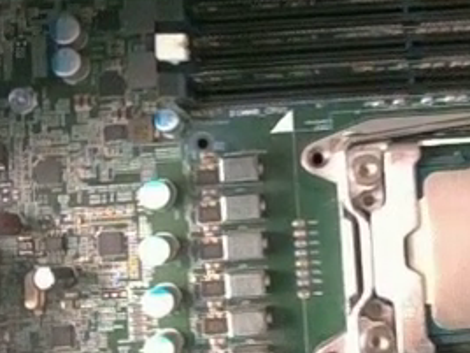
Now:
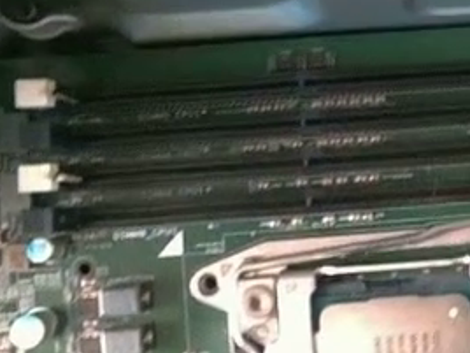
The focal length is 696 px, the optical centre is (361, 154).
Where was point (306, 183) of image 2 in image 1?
[406, 67]
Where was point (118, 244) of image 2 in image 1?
[234, 121]
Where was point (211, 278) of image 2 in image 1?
[318, 153]
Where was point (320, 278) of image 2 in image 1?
[422, 149]
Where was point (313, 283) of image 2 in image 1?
[416, 154]
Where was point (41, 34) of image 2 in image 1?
out of view
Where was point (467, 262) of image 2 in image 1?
out of view
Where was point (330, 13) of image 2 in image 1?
out of view
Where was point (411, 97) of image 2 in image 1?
out of view
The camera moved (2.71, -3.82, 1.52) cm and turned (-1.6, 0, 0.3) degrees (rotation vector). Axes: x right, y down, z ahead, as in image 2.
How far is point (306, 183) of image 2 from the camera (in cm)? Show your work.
In image 1: (406, 67)
Lens distortion: small
With the camera's turn undone = (406, 67) rotated by (1.6, 0, -0.3) degrees = (406, 47)
Shift in y = 47 - 183 = -136 px
Pixels from centre = 47 - 154 = -107 px
Depth = (focal length * move down - pixels from centre * move ahead) / shift = (696 * (-3.82) - (-107) * 1.52) / (-136) = (-2658.72 - (-162.64)) / (-136) = -2496.08 / (-136) = 18.4 cm
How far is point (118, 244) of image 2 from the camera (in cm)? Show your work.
In image 1: (234, 121)
Lens distortion: small
With the camera's turn undone = (234, 121) rotated by (1.6, 0, -0.3) degrees = (234, 102)
Shift in y = 102 - 244 = -142 px
Pixels from centre = 102 - 154 = -52 px
Depth = (focal length * move down - pixels from centre * move ahead) / shift = (696 * (-3.82) - (-52) * 1.52) / (-142) = (-2658.72 - (-79.04)) / (-142) = -2579.68 / (-142) = 18.2 cm
